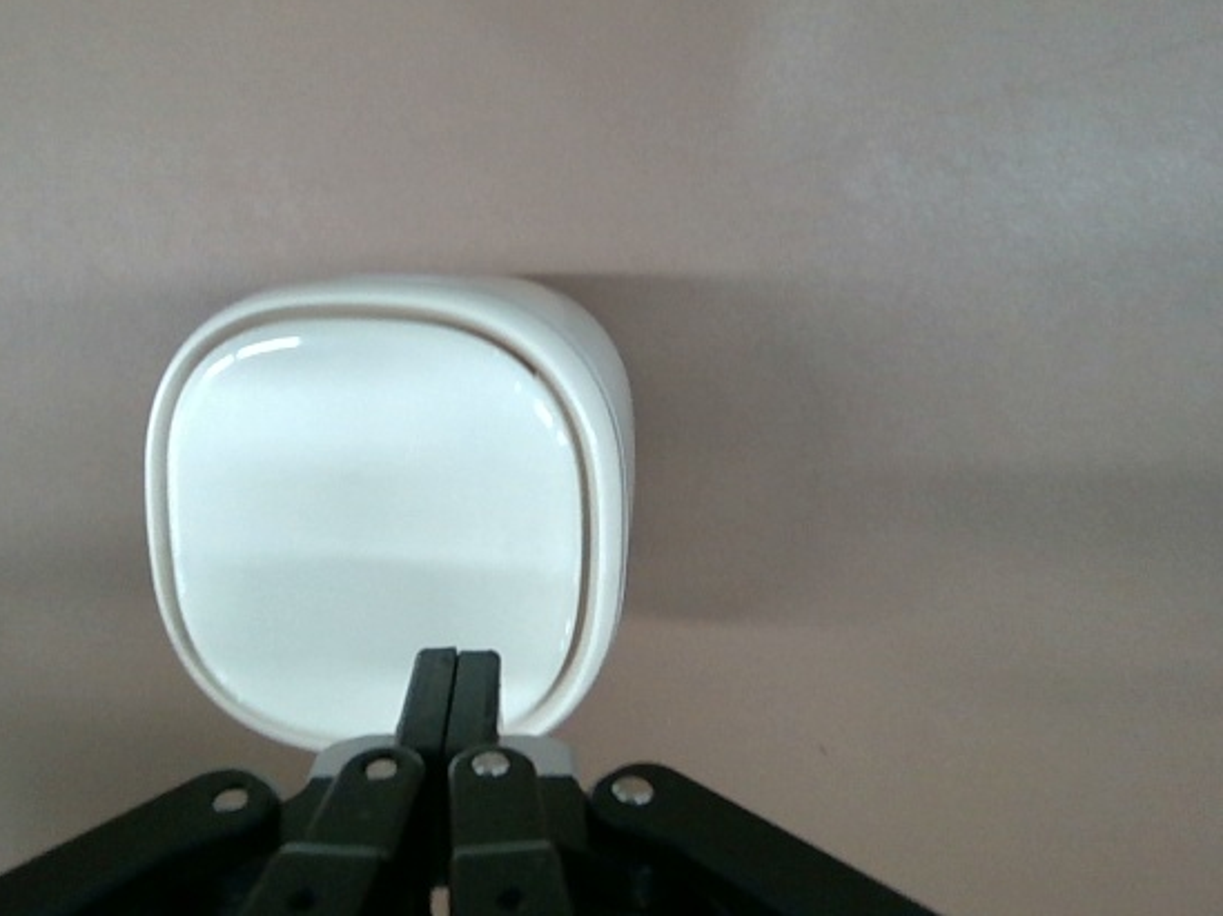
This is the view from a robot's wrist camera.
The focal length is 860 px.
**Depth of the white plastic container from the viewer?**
22.3 centimeters

